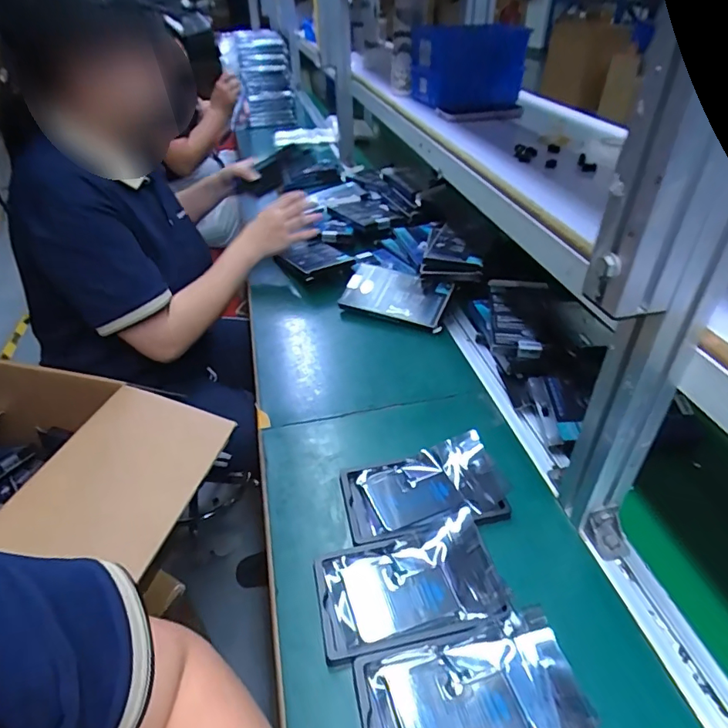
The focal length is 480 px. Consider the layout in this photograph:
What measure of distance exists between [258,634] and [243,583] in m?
0.12

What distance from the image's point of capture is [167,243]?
0.88 metres

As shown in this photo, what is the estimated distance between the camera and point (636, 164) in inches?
11.20

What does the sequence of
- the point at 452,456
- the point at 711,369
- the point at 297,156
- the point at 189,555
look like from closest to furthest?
the point at 711,369 → the point at 452,456 → the point at 297,156 → the point at 189,555

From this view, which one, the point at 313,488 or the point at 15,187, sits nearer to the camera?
the point at 313,488

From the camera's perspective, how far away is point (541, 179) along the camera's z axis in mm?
658

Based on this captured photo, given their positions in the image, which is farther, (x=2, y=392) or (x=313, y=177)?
(x=313, y=177)

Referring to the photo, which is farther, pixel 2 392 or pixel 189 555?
pixel 189 555

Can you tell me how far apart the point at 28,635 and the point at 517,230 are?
2.937 feet

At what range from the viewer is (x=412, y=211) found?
3.183 feet

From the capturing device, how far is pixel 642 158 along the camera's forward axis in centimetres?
27.9

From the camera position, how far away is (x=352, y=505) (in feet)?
1.66

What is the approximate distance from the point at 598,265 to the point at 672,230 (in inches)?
1.76

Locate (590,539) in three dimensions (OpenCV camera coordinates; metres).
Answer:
(0.218, 0.169, 0.467)

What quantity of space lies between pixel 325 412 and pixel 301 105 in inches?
76.31

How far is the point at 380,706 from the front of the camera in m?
0.37

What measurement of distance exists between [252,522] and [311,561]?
2.811 ft

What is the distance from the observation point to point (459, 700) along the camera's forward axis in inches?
14.47

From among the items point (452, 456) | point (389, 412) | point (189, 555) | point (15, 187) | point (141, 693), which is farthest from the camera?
point (189, 555)

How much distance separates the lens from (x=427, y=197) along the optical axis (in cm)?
98.3

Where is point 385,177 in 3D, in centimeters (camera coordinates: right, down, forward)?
(5.1, -42.8, 111.4)

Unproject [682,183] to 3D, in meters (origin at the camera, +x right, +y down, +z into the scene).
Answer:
(0.179, -0.102, 0.272)

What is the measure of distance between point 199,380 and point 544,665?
2.757ft
